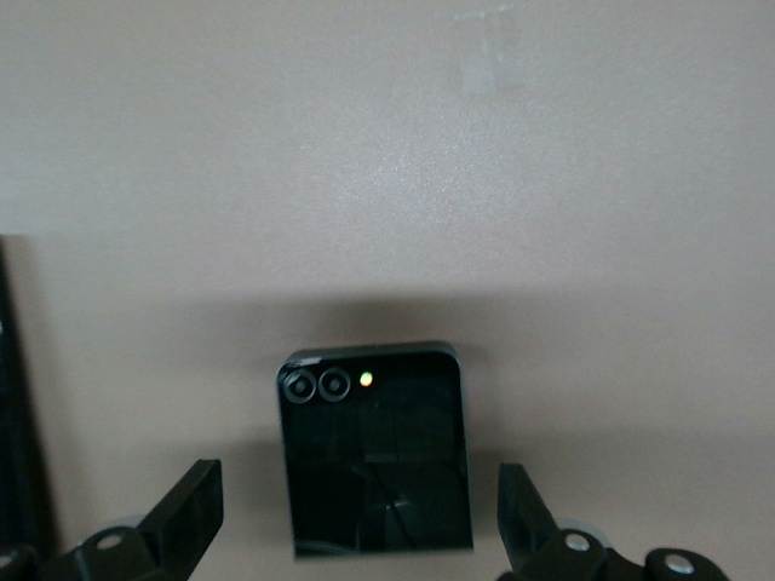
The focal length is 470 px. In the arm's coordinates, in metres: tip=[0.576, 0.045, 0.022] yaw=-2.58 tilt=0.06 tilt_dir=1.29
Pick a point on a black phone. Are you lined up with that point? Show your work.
Black phone: at (369, 414)
Spot straight below the gripper: (364, 460)
Error right in the image ≈ 0.003 m
Error up in the image ≈ 0.017 m
Image right, in the arm's axes = (cos(yaw), sin(yaw)) = (cos(-2.58), sin(-2.58)) = (-0.846, -0.533)
Image up, in the arm's axes = (-sin(yaw), cos(yaw)) = (0.533, -0.846)
Move = error right × image right + error up × image up = 0.003 × (-0.846, -0.533) + 0.017 × (0.533, -0.846) = (0.007, -0.016) m
Goal = tip + move = (0.576, 0.045) + (0.007, -0.016) = (0.583, 0.029) m
Distance to move = √(0.007² + (-0.016)²) = 0.017 m
Lined up (within 0.02 m)? 0.017 < 0.02, so yes
